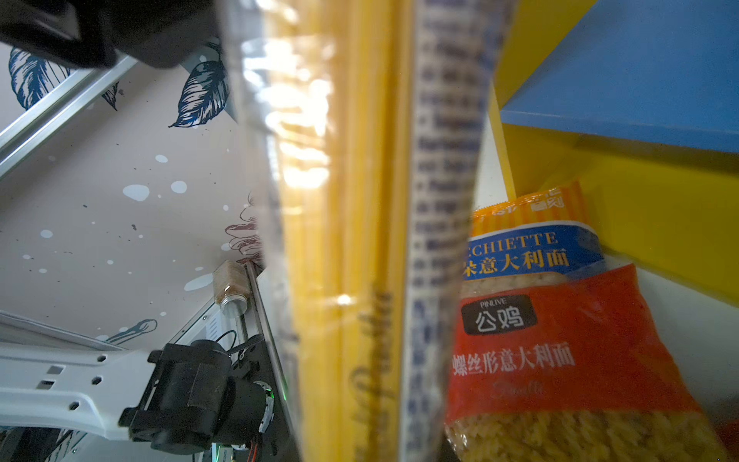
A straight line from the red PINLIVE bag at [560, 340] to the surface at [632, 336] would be 3.7 centimeters long.
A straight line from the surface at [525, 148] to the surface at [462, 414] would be 25.8 centimeters long.
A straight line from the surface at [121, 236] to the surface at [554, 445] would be 63.6 centimeters long.
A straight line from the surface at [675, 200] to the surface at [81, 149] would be 73.6 centimeters long.
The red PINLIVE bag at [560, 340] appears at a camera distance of 16.8 centimeters.
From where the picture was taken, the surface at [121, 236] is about 46.1 centimeters away.
